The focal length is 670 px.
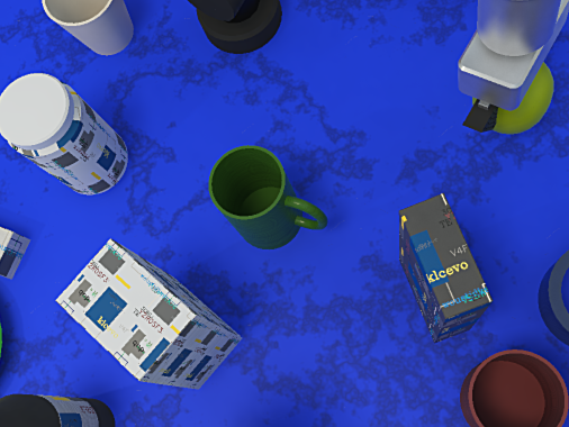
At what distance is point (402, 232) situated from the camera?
1.815 ft

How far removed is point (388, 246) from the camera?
0.684 m

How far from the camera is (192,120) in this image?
0.763 m

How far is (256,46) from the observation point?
0.766 meters

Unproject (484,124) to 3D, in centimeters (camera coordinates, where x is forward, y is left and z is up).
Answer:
(56.3, -16.7, 7.4)

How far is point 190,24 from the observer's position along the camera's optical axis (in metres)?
0.800

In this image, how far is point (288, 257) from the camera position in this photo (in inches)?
27.48

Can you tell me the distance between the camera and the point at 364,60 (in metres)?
0.749

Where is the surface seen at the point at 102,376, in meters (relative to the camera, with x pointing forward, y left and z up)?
(0.693, 0.189, -0.170)

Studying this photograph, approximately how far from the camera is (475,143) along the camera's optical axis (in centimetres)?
70.1

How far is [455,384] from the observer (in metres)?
0.633
